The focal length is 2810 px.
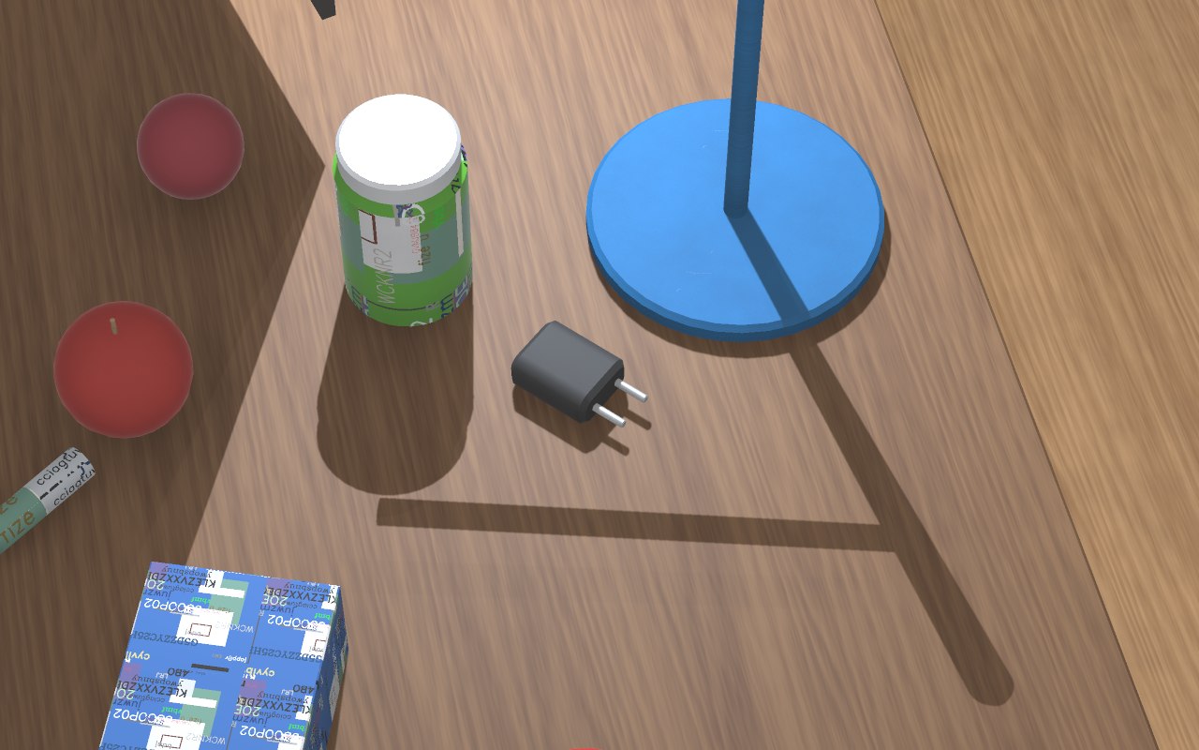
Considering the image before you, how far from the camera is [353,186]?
138.3 cm

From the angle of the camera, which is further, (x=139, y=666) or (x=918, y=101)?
(x=918, y=101)

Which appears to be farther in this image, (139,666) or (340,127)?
(340,127)

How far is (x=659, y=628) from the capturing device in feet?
4.47

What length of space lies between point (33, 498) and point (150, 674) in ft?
0.49

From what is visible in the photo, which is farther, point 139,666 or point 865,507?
point 865,507

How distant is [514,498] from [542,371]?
2.65 inches

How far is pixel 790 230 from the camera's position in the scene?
148.8 centimetres

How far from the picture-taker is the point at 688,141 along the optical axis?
152.3 cm

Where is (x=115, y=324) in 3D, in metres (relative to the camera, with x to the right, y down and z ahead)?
(-0.237, -0.025, 1.379)

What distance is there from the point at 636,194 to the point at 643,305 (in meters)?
0.07

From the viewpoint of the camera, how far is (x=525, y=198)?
151.7cm

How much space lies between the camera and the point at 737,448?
142.5 centimetres

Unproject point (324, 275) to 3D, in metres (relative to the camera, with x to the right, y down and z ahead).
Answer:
(-0.145, -0.053, 1.486)

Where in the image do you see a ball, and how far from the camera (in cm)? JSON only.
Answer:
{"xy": [190, 146], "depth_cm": 147.1}

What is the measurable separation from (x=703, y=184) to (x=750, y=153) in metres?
0.06

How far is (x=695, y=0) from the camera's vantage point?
1.60 m

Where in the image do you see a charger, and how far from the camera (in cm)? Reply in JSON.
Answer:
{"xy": [571, 373], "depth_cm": 142.4}

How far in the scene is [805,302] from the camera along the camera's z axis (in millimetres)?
1461
